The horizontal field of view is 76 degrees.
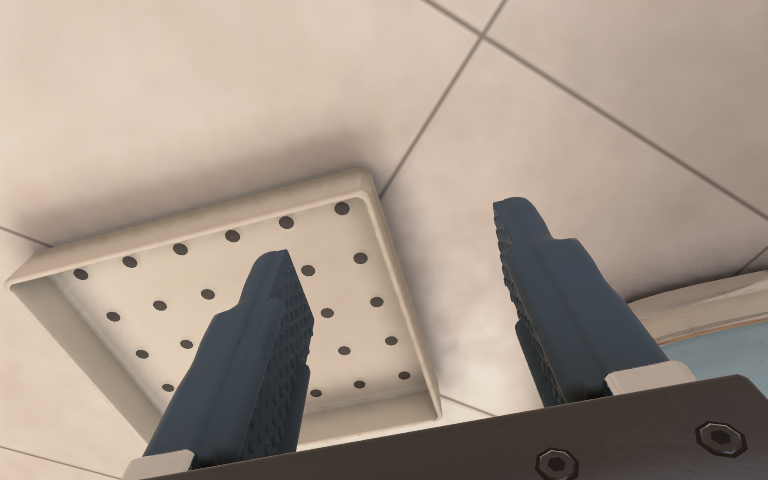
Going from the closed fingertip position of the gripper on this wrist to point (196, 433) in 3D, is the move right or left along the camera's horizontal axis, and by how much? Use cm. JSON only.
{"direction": "left", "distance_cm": 3.8}

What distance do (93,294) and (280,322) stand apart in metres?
0.460

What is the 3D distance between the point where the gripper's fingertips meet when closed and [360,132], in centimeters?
28.3

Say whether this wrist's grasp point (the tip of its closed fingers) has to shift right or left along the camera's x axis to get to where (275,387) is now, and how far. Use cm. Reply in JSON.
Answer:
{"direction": "left", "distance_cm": 3.0}

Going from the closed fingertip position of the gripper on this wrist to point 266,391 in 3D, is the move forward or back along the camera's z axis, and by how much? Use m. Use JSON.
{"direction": "back", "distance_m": 0.041}

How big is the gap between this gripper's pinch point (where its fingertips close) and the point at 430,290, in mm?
364

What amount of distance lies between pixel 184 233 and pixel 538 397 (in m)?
0.449

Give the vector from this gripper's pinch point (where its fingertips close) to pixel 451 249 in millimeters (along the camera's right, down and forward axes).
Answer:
(62, 2, 331)

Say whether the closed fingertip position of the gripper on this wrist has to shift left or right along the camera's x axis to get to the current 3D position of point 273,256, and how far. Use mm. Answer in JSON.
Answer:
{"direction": "left", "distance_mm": 37}

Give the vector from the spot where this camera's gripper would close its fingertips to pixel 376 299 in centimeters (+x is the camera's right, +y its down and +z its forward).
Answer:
(-1.2, 5.4, 35.7)

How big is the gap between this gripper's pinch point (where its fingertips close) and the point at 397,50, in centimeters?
27.6

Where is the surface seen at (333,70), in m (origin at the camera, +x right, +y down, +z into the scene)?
(-0.040, -0.133, 0.390)

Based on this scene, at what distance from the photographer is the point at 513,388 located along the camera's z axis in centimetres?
59.6

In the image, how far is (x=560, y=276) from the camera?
0.337 ft

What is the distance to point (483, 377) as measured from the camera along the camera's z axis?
0.585m

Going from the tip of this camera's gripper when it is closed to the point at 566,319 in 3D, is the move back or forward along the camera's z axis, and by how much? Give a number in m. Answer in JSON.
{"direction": "back", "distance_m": 0.061}

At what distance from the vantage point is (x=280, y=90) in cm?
39.8

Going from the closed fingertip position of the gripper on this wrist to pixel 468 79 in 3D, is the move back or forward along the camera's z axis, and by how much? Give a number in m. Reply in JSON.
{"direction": "forward", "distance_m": 0.241}

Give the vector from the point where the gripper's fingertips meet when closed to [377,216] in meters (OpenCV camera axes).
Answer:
(-0.010, -0.027, 0.257)

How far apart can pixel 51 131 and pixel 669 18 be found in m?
0.499
